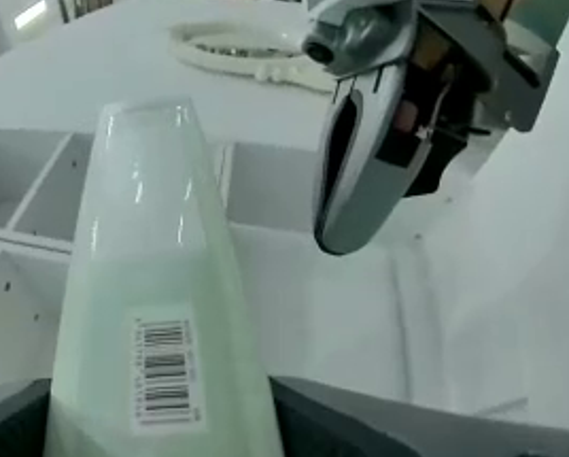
1. Check whether the distance from the camera to the file located at x=166, y=385 is below 200 millimetres.
yep
2. Find which of point x=20, y=7 and point x=221, y=407 lies farther from the camera.
point x=20, y=7
3. How far away from the viewer does point x=351, y=345 sit?
676 millimetres
4. how much behind point x=268, y=366 is point x=26, y=120
207 millimetres
